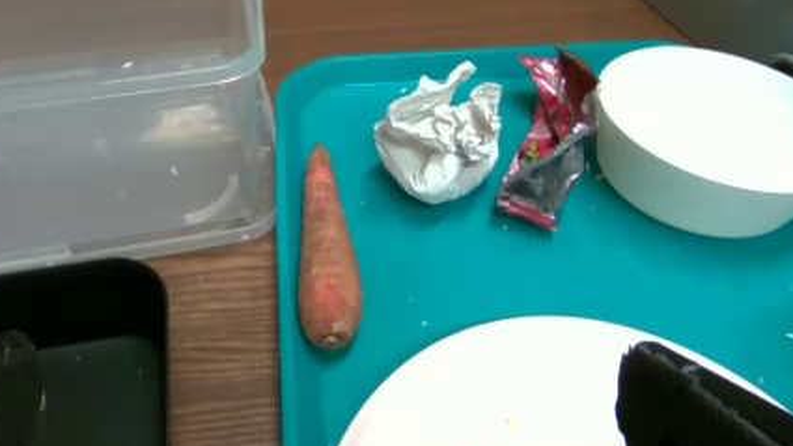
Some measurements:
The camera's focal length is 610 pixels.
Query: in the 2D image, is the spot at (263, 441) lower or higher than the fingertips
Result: lower
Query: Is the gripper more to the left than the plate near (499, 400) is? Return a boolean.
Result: true
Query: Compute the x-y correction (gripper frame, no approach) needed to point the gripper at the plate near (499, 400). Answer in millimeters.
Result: 65mm to the right, 115mm down
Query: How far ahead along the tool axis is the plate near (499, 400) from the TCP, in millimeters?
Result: 95mm
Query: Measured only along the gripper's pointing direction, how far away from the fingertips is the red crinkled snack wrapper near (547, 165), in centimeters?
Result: 19.1cm
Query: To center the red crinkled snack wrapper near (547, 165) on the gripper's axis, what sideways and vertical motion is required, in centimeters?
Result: 10.5cm to the right, 6.3cm down
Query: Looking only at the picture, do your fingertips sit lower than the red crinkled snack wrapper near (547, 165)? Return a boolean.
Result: true
